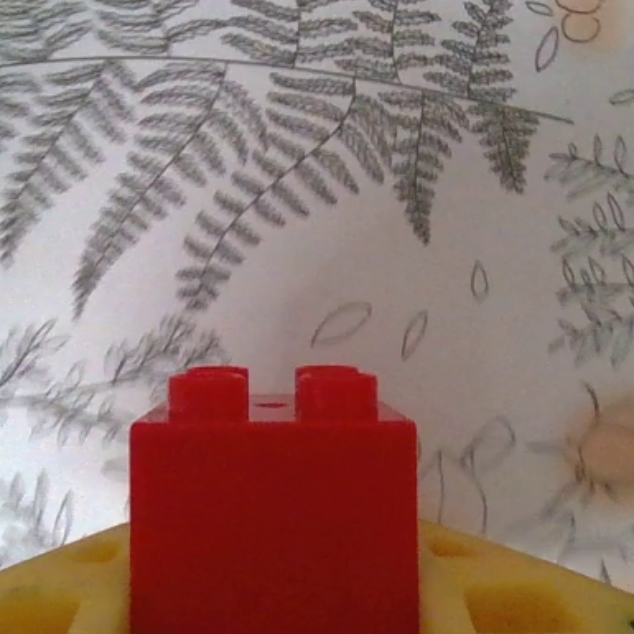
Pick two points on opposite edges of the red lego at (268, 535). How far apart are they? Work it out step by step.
Physical span ≈ 3.1 cm
Endpoints: (130, 535), (417, 535)
Span in the image = 417 − 130 = 287 px
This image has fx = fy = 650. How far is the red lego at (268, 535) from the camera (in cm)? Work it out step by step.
Distance = focal length × physical span / span in the image = 650 × 3.1 / 287 = 7.0 cm
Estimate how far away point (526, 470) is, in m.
0.115
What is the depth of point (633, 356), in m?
0.115
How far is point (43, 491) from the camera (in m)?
0.124
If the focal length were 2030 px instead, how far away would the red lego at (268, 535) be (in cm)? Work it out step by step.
Distance = focal length × physical span / span in the image = 2030 × 3.1 / 287 = 21.9 cm
